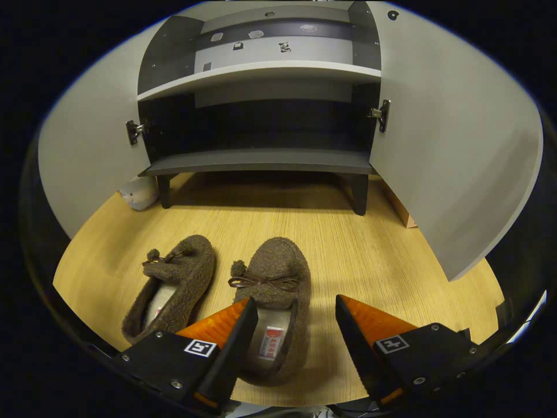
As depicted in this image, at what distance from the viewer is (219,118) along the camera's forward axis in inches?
21.05

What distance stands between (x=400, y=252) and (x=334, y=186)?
0.837 ft

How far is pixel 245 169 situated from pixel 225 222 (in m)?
0.132

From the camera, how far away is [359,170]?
0.973ft

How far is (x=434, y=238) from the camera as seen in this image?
138 mm

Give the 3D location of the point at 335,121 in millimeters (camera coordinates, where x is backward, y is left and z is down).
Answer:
(-513, -177, -322)

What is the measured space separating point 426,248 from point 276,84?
0.635 metres

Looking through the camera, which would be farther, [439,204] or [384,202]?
[384,202]

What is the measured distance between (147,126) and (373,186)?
23.79 inches

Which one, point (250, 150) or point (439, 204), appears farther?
point (250, 150)

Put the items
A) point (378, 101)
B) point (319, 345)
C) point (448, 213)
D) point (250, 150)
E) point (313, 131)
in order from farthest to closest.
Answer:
point (313, 131), point (250, 150), point (378, 101), point (319, 345), point (448, 213)

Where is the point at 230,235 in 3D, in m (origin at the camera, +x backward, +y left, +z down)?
(-0.338, 0.092, 0.056)

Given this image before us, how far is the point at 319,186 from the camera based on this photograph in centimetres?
46.5

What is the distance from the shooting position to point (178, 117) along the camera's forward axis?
0.423 metres

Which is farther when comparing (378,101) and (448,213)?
(378,101)

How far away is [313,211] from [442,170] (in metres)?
0.278

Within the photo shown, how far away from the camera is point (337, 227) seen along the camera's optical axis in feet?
1.111

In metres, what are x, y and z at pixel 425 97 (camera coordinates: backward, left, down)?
(-0.119, -0.159, -0.145)

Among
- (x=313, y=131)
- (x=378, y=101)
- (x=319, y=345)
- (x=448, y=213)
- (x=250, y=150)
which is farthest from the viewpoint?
(x=313, y=131)

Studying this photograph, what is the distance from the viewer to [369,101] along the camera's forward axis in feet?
1.040

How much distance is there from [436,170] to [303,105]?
0.490 m

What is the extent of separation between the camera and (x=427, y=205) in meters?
0.151

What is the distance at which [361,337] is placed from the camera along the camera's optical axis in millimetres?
70
